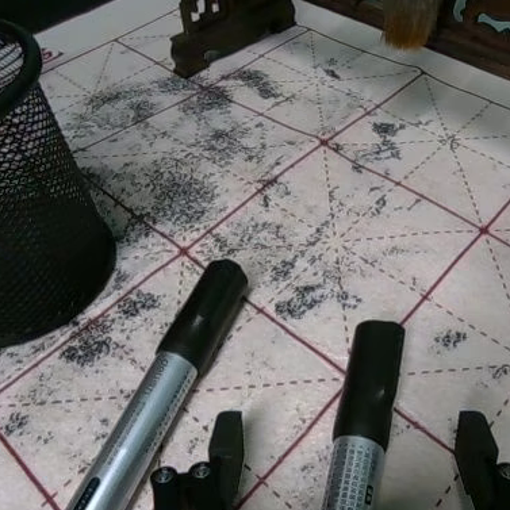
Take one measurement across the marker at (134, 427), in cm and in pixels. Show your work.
Actual size ~ 1.6 cm
Endpoints: (119, 418), (159, 441)
Size in pixels = sqrt((159 - 119)**2 + (441 - 418)**2) = 46 px
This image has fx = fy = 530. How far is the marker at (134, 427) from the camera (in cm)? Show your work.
Depth = focal length * actual size / size in pixels = 530 * 1.6 / 46 = 18.4 cm
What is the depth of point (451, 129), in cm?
30.5
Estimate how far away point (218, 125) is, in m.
0.309
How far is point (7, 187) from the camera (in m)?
0.176
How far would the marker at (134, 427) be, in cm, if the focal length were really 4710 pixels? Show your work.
Depth = focal length * actual size / size in pixels = 4710 * 1.6 / 46 = 163.8 cm
